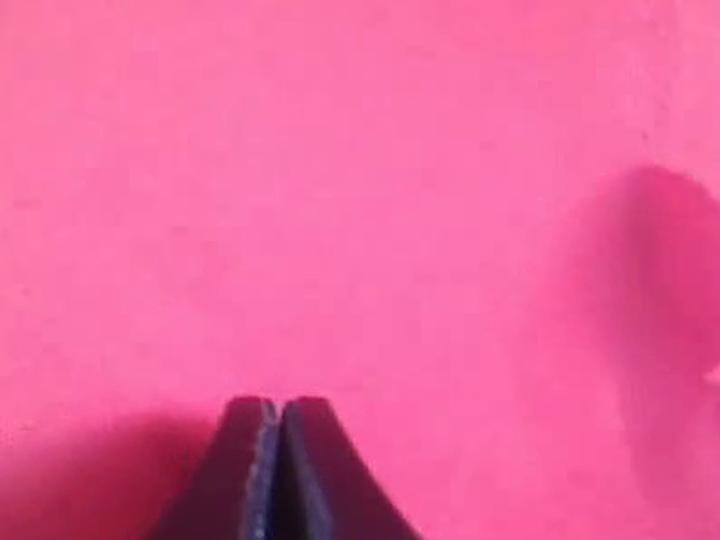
Question: What distance separates the surface at (565, 345) from the camera, in cm?
Answer: It's about 14.5 cm away.

Question: From where the camera sits, does the surface at (329, 517) lie nearer than the surface at (88, 373)?
Answer: yes

Question: Need to know the nearer one: the surface at (277, 519) or the surface at (124, 263).
Answer: I'd say the surface at (277, 519).

Question: whether the surface at (669, 405) is farther from the viewer than the surface at (400, 531)
Answer: yes

